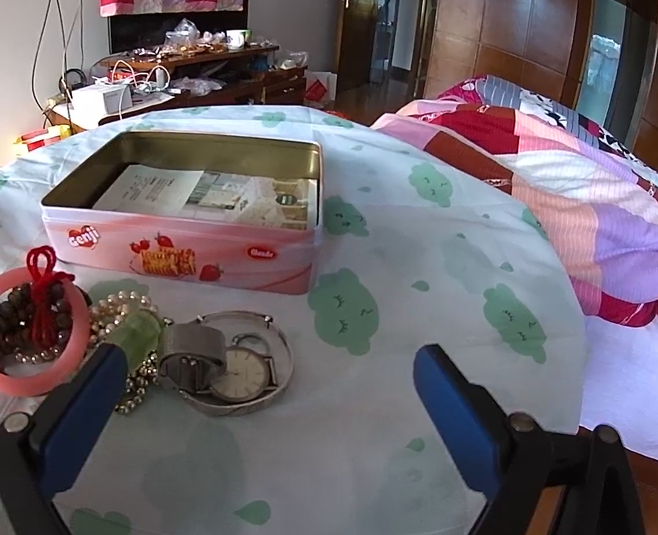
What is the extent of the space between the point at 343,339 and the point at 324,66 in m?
3.181

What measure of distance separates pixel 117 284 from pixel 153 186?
13.1cm

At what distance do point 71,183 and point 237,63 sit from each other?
174.6cm

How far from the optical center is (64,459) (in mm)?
55

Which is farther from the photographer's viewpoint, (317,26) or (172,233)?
(317,26)

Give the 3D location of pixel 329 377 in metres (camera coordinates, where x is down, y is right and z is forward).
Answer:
(0.056, 0.002, 0.177)

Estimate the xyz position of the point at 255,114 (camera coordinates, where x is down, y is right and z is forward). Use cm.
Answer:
(-21.6, -9.8, 46.1)

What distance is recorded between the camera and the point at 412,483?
13.2 cm

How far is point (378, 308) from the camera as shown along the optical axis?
0.221m

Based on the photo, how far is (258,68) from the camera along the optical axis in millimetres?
1676

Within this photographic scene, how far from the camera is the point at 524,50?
2.136 meters

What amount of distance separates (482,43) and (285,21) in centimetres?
158.8

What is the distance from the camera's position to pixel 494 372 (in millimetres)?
184

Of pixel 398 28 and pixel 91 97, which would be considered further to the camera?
pixel 398 28

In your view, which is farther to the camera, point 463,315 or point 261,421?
point 463,315

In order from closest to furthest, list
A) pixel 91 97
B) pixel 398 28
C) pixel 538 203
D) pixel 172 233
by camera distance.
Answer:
pixel 172 233, pixel 538 203, pixel 91 97, pixel 398 28

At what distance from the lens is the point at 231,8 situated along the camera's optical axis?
4.930 ft

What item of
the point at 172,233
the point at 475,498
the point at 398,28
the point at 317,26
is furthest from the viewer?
the point at 398,28

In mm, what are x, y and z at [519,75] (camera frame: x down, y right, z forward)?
(-1482, 1620, 2282)

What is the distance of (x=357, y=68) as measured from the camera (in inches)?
130.12

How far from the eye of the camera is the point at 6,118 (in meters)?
0.890

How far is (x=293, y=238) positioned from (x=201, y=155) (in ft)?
0.582

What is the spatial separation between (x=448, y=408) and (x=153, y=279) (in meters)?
0.193
